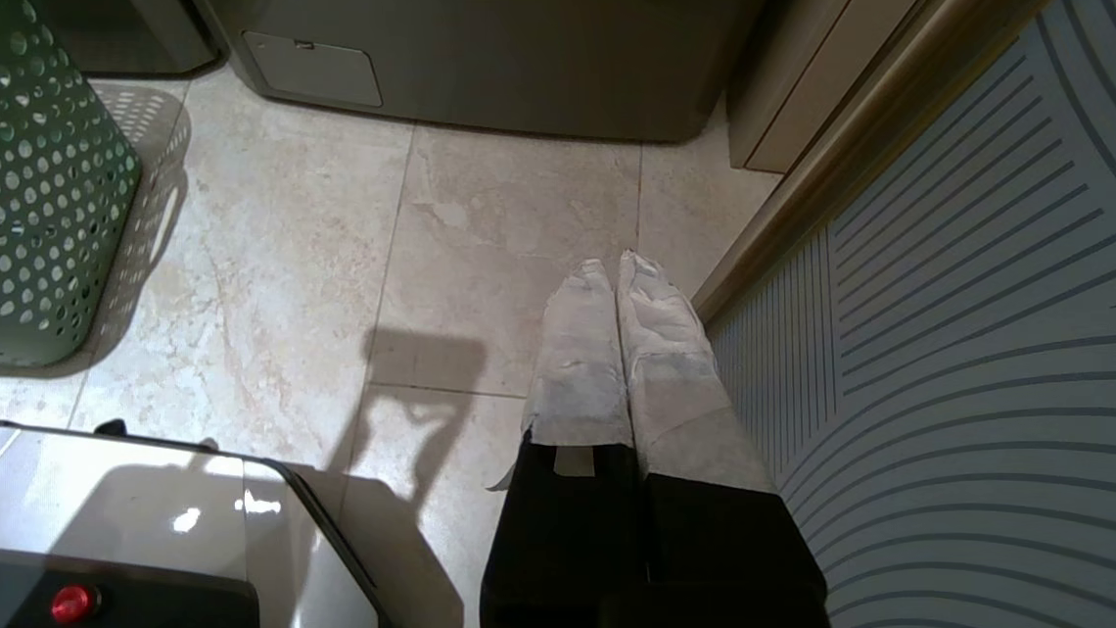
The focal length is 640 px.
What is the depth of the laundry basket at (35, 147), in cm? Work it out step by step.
Real size ~ 37.2 cm
Opposite edges: (35, 12), (35, 364)
Size in pixels = 364 - 12 = 352 px
Depth = focal length * real size / size in pixels = 640 * 37.2 / 352 = 67.6 cm
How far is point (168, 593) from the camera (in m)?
0.468
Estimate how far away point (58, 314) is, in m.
0.698
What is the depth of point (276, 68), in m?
0.824
